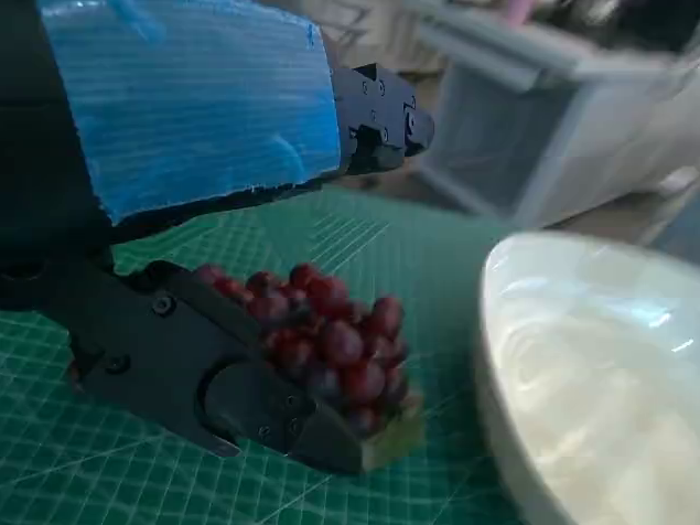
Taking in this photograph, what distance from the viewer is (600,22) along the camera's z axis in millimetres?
1727

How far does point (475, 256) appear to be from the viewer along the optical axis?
0.375 meters

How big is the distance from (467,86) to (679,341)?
5.962ft

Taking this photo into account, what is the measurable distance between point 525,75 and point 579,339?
4.742 feet

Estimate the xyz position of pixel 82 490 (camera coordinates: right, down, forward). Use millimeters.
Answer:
(-109, 92, 173)

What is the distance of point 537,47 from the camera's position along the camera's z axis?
141.2 cm

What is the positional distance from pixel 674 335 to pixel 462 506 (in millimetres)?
232

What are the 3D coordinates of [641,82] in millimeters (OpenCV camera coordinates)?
(1147, -710, 1696)

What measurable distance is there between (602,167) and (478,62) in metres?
0.918

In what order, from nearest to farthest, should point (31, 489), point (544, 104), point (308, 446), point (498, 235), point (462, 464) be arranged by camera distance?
point (308, 446)
point (31, 489)
point (462, 464)
point (498, 235)
point (544, 104)

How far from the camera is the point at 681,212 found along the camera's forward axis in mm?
965

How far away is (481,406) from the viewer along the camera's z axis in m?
0.214

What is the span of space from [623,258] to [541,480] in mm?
219

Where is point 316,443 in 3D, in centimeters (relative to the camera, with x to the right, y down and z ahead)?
(-0.9, 5.0, 11.9)

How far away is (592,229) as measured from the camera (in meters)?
2.253

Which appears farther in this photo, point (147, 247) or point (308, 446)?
point (147, 247)

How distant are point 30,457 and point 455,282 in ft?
0.912

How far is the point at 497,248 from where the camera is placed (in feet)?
0.860

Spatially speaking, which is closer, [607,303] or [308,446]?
[308,446]

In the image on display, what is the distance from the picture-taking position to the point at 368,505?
19.2 centimetres

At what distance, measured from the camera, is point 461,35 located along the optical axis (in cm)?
167.0

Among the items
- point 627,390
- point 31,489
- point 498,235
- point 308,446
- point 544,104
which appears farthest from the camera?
point 544,104

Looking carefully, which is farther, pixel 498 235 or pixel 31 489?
pixel 498 235
